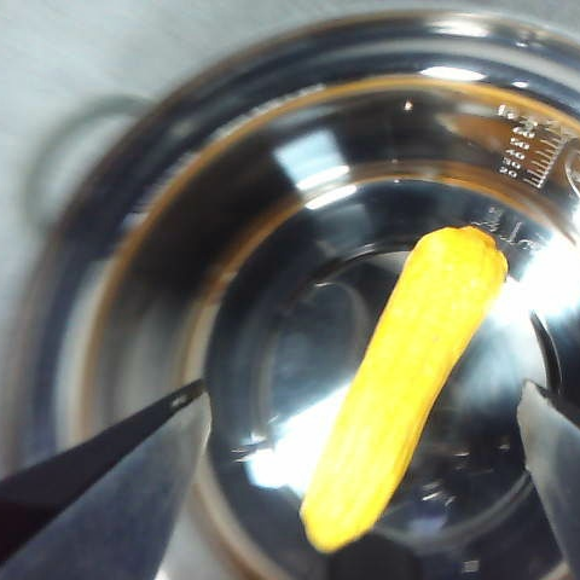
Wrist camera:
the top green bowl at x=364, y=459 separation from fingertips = no top green bowl visible
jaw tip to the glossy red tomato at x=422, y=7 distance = glossy red tomato not visible
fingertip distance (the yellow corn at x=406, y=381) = 2.7 inches
